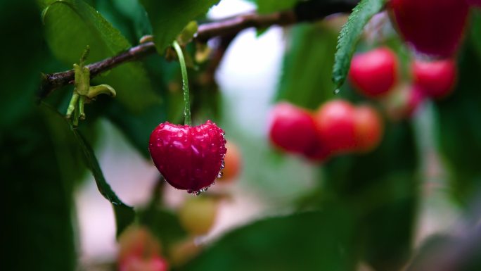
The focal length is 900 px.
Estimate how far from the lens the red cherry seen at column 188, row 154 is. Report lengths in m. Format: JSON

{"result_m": 0.265}

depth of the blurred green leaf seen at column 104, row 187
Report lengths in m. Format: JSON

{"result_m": 0.261}

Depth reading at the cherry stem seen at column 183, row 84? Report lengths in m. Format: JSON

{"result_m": 0.268}

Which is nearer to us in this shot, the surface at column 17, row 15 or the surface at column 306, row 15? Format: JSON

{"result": "surface at column 17, row 15"}

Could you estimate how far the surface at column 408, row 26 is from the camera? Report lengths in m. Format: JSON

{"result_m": 0.281}

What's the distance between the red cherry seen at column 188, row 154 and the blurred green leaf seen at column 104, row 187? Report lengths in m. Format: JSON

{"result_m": 0.026}

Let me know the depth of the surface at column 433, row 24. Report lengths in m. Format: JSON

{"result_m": 0.283}

